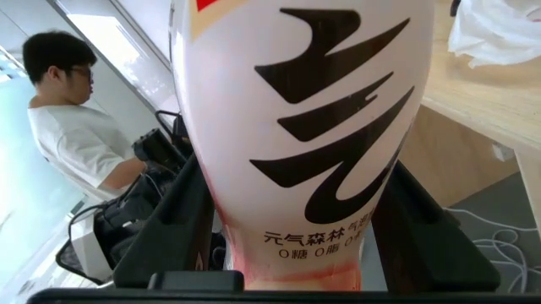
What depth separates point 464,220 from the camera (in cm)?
122.8

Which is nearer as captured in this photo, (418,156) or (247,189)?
(247,189)

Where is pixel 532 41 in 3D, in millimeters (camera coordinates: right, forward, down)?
(282, 290, -118)

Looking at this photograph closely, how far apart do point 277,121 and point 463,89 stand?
0.383 meters

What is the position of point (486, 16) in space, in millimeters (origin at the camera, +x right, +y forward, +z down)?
(289, 358, -179)

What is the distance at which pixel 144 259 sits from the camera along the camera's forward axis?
0.068 metres

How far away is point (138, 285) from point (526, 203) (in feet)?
4.907

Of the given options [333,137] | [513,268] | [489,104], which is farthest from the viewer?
[513,268]

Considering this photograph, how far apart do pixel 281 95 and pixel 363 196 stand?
0.127ft

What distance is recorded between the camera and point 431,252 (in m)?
0.070

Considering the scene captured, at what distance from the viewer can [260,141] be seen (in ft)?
0.209

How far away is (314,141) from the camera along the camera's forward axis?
6.4 centimetres

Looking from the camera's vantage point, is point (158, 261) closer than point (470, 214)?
Yes

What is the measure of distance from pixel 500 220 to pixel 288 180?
4.757 ft

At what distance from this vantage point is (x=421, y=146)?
3.883ft

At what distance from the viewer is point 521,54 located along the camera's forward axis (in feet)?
0.969

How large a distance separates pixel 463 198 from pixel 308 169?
156.7cm

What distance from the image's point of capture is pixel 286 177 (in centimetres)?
6.8

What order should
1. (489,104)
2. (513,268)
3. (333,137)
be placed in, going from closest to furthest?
1. (333,137)
2. (489,104)
3. (513,268)

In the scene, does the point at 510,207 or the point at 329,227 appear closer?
the point at 329,227

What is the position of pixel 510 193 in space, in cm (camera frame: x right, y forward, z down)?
(103.9, 116.2, 17.9)

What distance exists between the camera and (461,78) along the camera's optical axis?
1.192 feet
